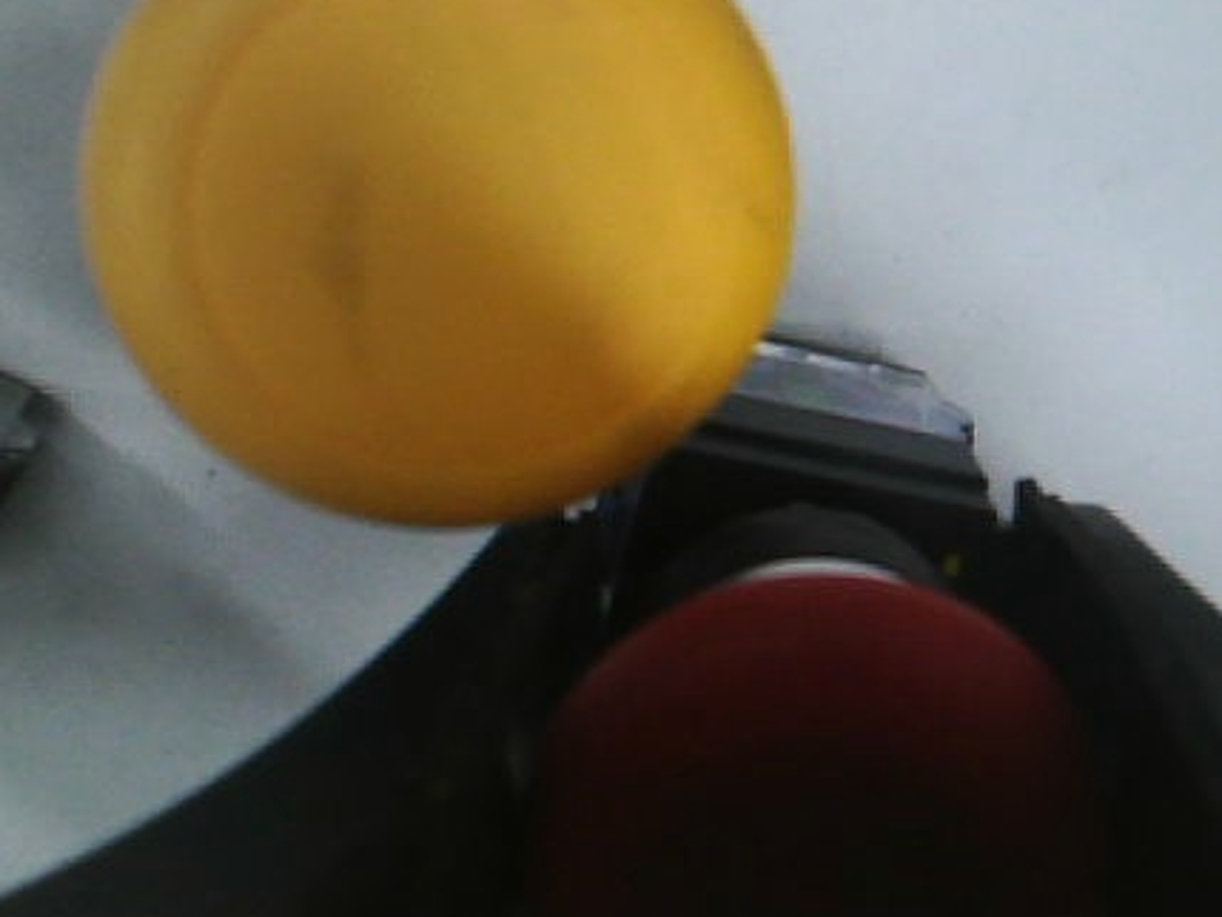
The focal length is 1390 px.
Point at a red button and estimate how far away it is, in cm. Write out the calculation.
Pixel: (816, 801)
Endpoints: (539, 801), (1095, 801)
Apparent span = 1095 - 539 = 556 px
Real span: about 3.7 cm
Distance = focal length * real span / apparent span = 1390 * 3.7 / 556 = 9.2 cm
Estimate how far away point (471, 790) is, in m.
0.08
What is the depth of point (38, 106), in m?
0.14
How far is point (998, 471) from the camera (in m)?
0.18
